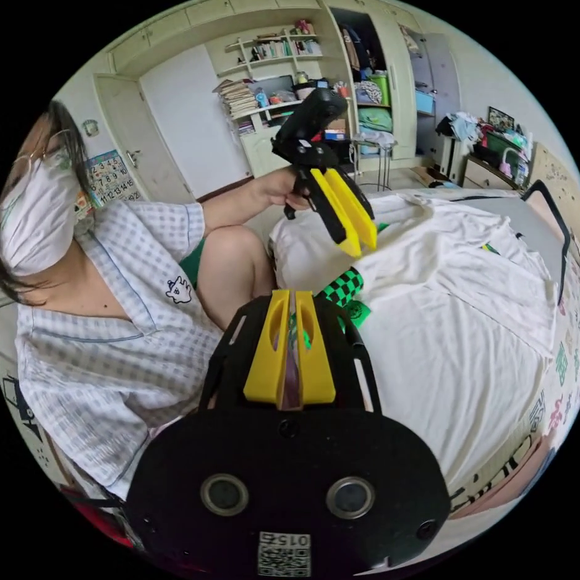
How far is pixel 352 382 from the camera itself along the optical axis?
0.198 feet

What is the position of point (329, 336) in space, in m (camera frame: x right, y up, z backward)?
(0.019, -0.022, -0.082)

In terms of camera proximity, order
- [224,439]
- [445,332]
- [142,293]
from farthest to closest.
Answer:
[142,293] > [445,332] > [224,439]

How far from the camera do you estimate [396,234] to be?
0.865ft

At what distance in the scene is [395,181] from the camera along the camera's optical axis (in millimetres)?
1571

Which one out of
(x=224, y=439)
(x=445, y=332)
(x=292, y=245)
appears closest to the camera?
(x=224, y=439)

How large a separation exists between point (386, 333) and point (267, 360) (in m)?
0.20

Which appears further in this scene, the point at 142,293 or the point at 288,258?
the point at 288,258

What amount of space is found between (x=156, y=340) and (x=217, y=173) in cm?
268.1

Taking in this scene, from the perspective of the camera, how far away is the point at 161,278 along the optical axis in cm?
26.5

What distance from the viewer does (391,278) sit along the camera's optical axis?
0.802 ft

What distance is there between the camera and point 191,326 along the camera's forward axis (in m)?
0.30

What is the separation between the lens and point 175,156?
5.430 ft

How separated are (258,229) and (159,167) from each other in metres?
1.57

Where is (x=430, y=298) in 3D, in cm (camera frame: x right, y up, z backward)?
(22.0, -1.3, -21.9)

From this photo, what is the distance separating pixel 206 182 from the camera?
2.13m

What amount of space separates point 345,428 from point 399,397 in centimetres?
18.5

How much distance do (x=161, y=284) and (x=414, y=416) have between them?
429mm

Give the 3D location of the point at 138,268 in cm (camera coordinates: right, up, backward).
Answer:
(-25.4, 3.7, -22.5)

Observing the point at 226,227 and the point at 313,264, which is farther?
the point at 226,227

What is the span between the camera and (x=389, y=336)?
0.677 ft

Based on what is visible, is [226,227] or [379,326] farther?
[226,227]

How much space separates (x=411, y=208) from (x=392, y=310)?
338mm
